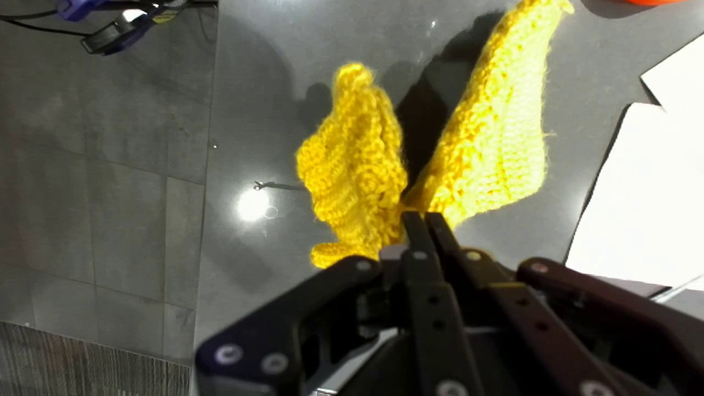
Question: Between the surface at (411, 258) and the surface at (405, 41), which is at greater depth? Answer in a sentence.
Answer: Of the surface at (411, 258) and the surface at (405, 41), the camera is farther from the surface at (405, 41).

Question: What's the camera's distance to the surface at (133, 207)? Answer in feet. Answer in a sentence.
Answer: The surface at (133, 207) lies at roughly 4.7 feet from the camera.

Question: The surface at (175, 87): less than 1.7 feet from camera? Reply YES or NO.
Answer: NO.

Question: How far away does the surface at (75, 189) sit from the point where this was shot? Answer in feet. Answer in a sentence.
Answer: From the viewpoint of this photo, the surface at (75, 189) is 4.7 feet away.

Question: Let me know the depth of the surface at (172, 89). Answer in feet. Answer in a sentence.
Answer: The estimated depth of the surface at (172, 89) from the camera is 4.0 feet.

